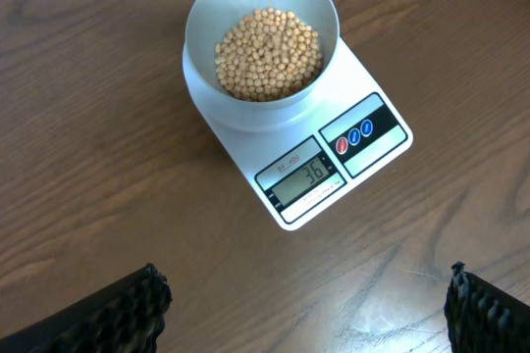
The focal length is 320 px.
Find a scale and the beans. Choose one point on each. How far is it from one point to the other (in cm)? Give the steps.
Scale: pixel (332, 161), depth ≈ 29.6 cm
Beans: pixel (267, 54), depth ≈ 27.8 cm
Difference across the image ≈ 10.9 cm
Depth difference = 29.6 − 27.8 = 1.8 cm
Total distance = √(difference across the image² + depth difference²) = √(10.9² + 1.8²) = 11.0 cm
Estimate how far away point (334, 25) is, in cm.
24.6
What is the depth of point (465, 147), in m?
0.314
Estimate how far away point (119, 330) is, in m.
0.079
